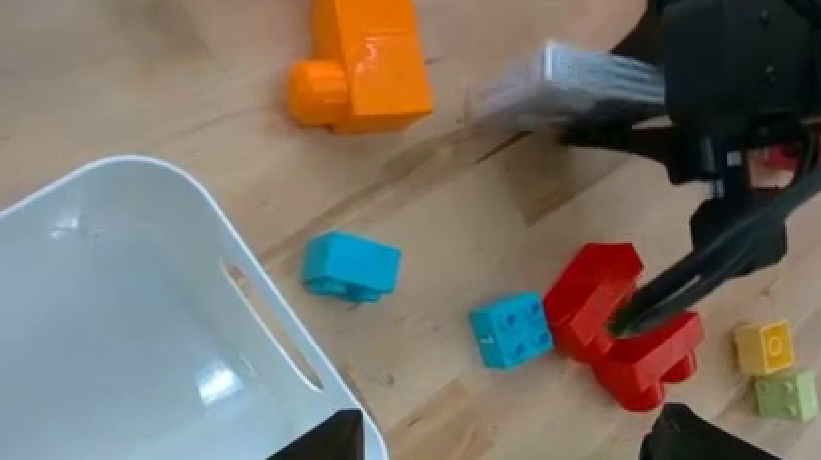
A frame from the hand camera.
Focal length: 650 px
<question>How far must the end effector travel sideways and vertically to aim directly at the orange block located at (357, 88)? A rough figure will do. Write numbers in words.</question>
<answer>Five centimetres to the left and five centimetres up.</answer>
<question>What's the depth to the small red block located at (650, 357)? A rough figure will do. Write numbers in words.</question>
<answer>Thirty-five centimetres.</answer>
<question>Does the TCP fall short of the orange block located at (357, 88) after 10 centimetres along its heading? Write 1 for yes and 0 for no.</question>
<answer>1</answer>
